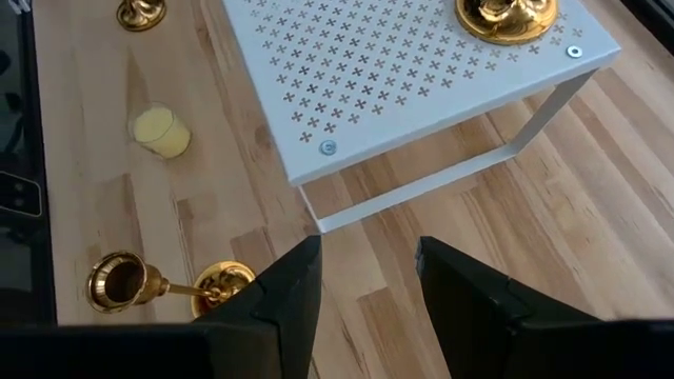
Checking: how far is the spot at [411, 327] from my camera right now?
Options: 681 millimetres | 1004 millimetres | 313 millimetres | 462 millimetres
313 millimetres
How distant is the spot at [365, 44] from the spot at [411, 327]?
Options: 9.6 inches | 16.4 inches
9.6 inches
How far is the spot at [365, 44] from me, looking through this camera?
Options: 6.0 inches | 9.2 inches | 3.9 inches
9.2 inches
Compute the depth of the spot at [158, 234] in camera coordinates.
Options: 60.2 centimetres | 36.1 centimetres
36.1 centimetres
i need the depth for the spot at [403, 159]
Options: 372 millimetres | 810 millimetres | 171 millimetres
372 millimetres
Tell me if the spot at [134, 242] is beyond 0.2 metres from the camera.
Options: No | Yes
Yes
